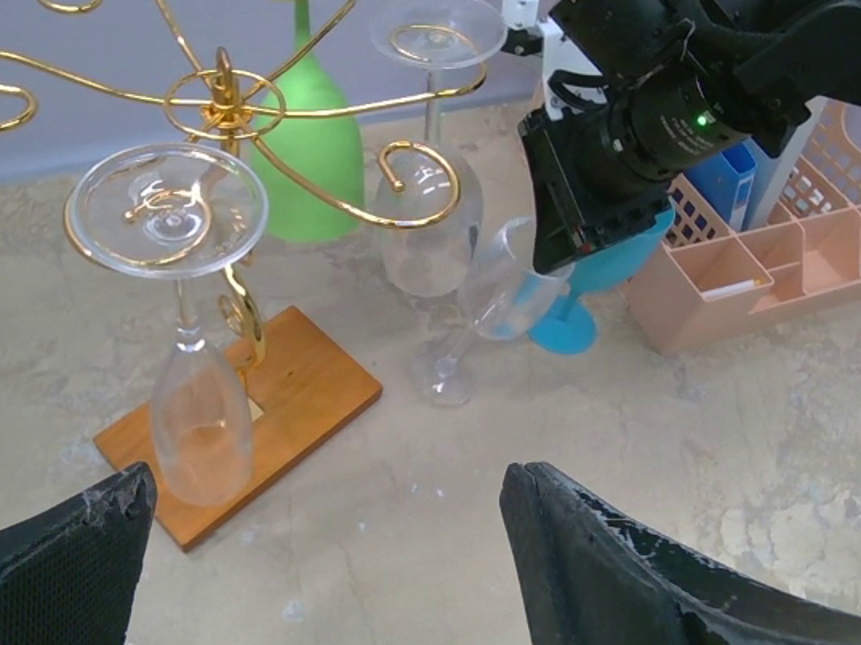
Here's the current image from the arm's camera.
Query: How big is the sideways gap from the hand to the stem at (434, 74), and which way? A rough figure will do.
Result: Right: 3 centimeters
Query: Along the gripper's pointing direction, how far is the fingertip plane from the stem at (434, 74)? A rough figure will do.
Result: Approx. 25 centimeters
